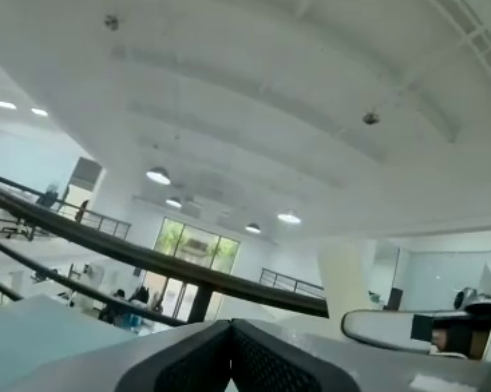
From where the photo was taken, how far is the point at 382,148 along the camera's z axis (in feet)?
11.20

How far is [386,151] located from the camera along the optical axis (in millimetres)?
3450

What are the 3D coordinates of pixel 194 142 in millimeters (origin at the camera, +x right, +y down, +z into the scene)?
(-1283, -1384, 5019)

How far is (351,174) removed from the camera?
14.510ft

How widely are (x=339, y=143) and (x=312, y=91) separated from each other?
4.165ft

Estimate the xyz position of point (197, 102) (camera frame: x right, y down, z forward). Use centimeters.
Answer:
(-95.1, -191.6, 388.0)

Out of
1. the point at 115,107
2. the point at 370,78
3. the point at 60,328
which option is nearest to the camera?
the point at 60,328

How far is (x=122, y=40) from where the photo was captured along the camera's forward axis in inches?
105.15

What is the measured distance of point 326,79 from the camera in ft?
8.72

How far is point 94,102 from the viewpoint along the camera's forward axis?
3.22 metres

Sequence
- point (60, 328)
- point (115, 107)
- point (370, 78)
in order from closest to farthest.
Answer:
point (60, 328), point (370, 78), point (115, 107)

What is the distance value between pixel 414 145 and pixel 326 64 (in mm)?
2119

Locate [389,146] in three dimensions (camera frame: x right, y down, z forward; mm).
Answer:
(2640, -947, 3291)

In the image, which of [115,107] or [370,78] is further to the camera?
[115,107]

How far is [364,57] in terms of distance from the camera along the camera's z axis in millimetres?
2111

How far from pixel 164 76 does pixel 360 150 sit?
396.0 cm

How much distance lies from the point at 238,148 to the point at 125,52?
3054 mm

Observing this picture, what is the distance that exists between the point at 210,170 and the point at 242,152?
1290 mm

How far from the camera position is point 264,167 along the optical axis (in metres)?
5.21

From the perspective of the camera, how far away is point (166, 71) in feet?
10.69

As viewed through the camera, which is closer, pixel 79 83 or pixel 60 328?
pixel 60 328

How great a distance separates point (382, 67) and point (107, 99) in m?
4.75

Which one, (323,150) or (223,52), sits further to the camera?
(323,150)
